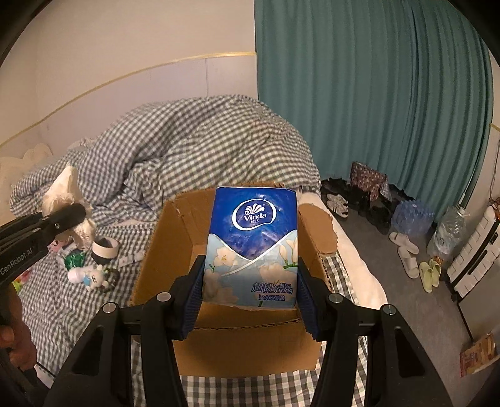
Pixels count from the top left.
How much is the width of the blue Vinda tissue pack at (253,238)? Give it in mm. Close to 51 mm.
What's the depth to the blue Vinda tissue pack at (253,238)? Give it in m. About 0.106 m from the camera.
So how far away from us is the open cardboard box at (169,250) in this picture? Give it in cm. About 32.8 cm.
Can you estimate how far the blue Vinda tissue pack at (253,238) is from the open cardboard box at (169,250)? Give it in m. Roughly 0.275 m.
